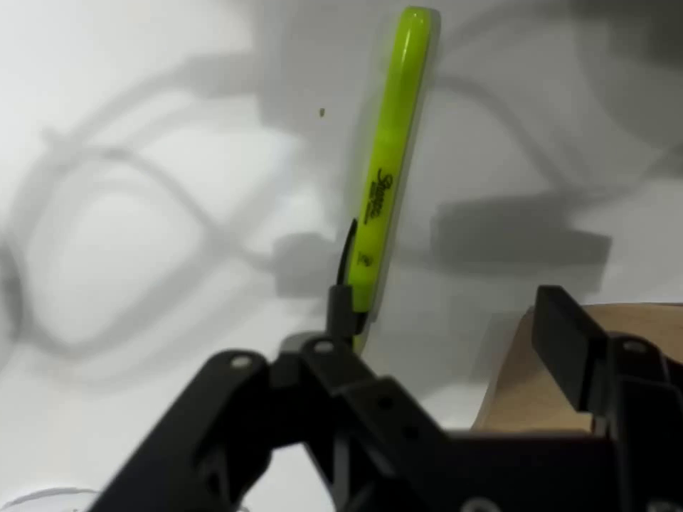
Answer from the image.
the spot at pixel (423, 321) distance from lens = 10 inches
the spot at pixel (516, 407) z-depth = 11 inches
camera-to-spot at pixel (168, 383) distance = 10 inches
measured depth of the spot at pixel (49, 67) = 8 inches
